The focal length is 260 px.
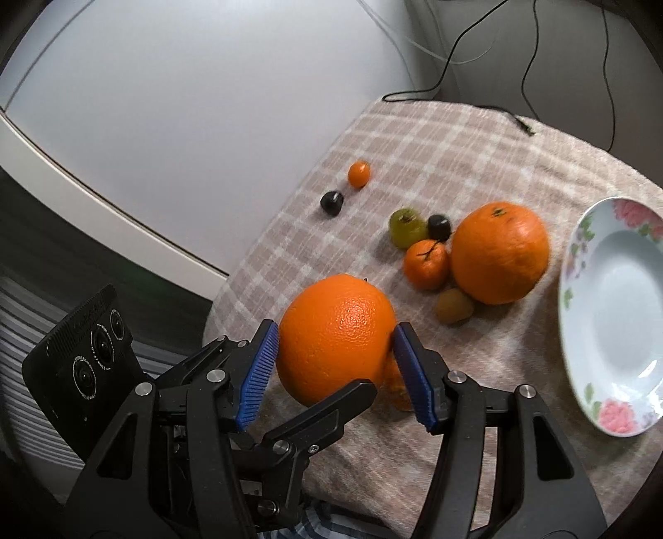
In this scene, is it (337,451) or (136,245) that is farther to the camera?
(136,245)

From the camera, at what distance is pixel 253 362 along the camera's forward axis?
86 millimetres

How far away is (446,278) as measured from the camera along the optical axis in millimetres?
179

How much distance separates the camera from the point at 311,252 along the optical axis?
261 mm

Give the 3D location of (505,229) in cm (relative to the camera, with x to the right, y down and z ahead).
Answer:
(10.2, -1.9, 12.5)

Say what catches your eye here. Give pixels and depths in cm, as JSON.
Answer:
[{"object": "tiny orange fruit", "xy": [359, 173], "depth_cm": 26.2}, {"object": "green fruit", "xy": [406, 229], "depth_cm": 19.7}, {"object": "checked beige cloth", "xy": [476, 150], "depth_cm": 22.0}, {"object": "dark round fruit", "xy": [440, 227], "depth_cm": 19.1}, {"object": "small mandarin", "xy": [427, 265], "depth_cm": 17.3}, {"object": "small brownish fruit", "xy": [453, 305], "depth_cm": 16.0}]

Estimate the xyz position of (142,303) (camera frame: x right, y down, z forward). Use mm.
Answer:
(-306, 67, 323)

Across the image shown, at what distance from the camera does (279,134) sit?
0.296 meters

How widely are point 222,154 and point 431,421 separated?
12.09 inches

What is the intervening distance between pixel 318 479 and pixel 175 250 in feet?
0.930

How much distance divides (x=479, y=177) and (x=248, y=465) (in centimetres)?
27.2

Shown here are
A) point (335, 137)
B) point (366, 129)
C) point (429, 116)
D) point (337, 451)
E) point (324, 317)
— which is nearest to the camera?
point (324, 317)

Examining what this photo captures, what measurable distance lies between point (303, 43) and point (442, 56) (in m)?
0.356

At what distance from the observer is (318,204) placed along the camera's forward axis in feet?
0.954

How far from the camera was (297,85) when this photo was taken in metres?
0.276

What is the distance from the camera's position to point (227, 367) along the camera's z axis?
0.082 metres

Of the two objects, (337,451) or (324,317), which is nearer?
(324,317)

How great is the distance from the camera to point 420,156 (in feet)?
0.825
